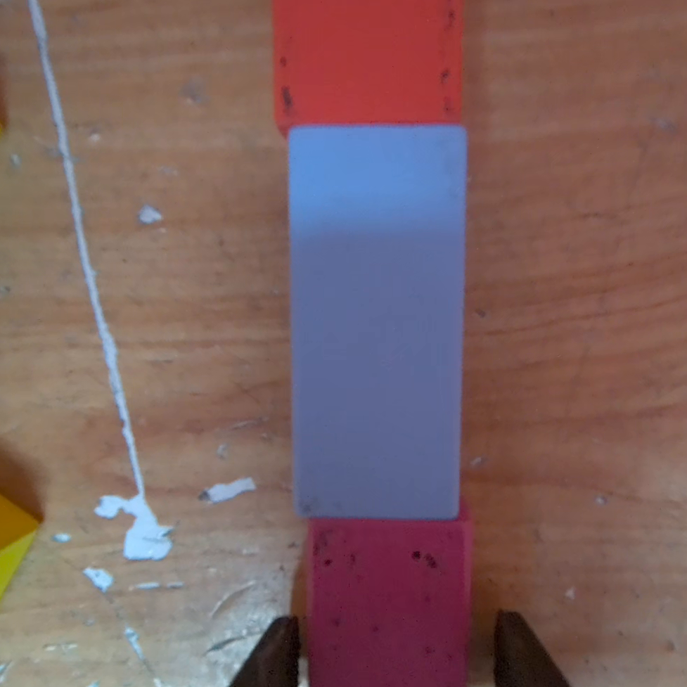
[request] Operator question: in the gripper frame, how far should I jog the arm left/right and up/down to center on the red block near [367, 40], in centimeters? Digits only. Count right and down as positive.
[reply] [-0.6, -9.8]
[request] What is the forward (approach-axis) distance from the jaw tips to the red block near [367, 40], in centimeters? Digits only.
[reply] 2.5
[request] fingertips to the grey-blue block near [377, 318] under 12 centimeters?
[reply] yes
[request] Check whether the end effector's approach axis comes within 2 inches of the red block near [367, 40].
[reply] no
